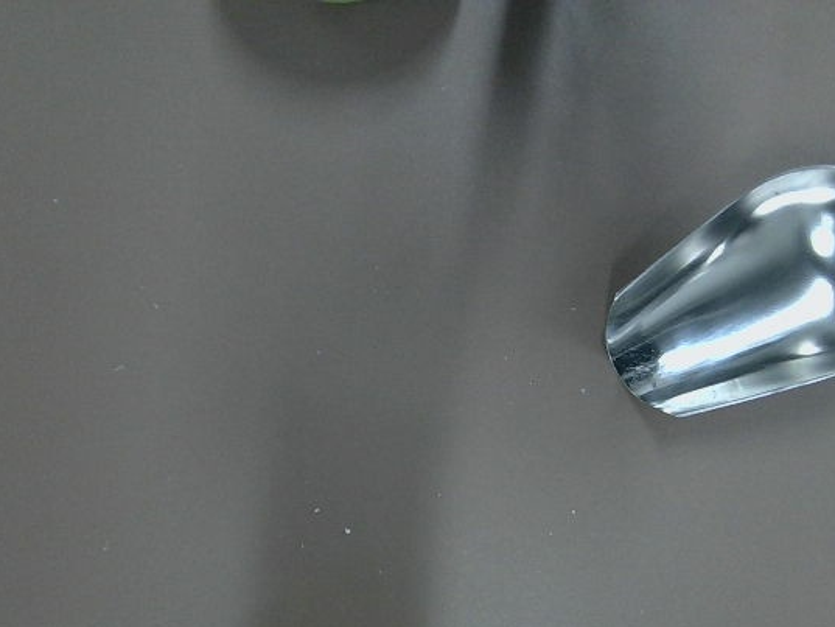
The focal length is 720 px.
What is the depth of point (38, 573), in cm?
38.1
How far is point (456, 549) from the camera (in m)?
0.374
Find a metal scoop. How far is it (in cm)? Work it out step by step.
Position in the image: (770, 290)
Opposite edges: (762, 184), (818, 380)
Size in the image = sqrt((818 - 762)^2 + (380 - 184)^2) = 204 px
Physical size: about 9.7 cm
Distance from the camera = focal length * physical size / size in the image = 720 * 9.7 / 204 = 34.2 cm
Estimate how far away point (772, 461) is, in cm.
36.9
